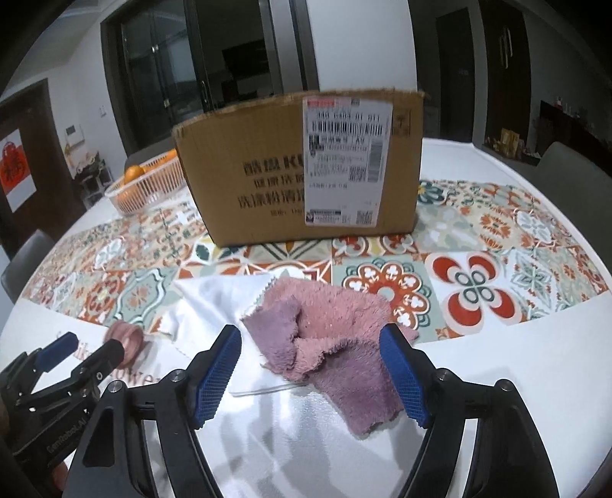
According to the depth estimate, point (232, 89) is 273.8 centimetres from the camera.
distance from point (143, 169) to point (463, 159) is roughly 81.1 centimetres
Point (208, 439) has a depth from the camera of 11.7 centimetres.
